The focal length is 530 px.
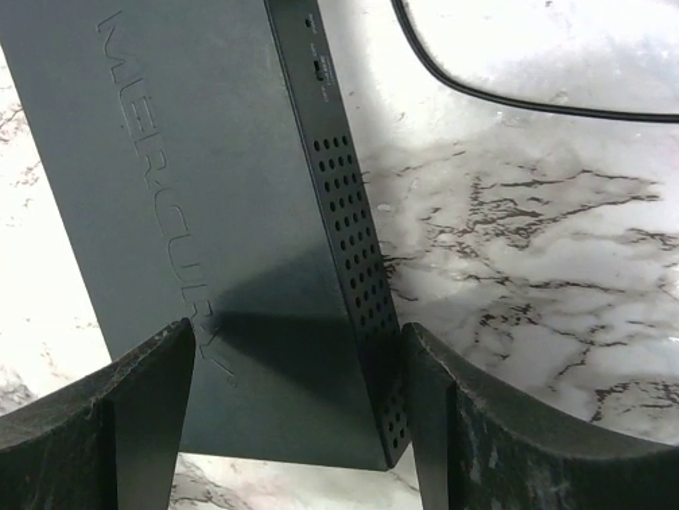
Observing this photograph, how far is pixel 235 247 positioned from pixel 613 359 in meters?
0.10

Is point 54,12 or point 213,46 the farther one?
point 54,12

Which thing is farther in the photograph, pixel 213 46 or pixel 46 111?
pixel 46 111

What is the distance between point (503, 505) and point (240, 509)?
17.1 centimetres

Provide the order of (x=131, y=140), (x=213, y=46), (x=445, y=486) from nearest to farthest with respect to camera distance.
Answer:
(x=445, y=486) → (x=213, y=46) → (x=131, y=140)

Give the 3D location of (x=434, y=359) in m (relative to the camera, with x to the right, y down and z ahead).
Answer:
(0.020, 0.022, 0.112)

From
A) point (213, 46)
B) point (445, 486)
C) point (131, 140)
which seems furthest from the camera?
point (131, 140)

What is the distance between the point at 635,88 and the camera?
11.2 centimetres

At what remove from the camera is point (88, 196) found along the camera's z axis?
16.3cm

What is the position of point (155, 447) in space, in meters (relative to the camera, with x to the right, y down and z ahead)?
(-0.040, 0.041, 0.111)

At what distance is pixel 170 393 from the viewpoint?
12.2cm

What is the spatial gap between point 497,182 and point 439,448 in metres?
0.07

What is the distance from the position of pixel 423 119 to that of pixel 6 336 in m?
0.24

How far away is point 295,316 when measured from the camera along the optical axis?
0.453 feet

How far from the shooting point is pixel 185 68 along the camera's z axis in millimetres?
133

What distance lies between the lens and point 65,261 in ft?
0.72

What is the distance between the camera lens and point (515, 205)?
12.9 cm

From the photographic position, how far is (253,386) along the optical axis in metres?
0.15

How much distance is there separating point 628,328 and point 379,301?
2.36 inches

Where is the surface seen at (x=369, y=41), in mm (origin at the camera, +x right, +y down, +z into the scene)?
(8, -54, 135)

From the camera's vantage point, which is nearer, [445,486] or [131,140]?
[445,486]

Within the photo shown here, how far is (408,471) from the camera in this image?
166 mm

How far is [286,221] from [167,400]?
5.1 centimetres
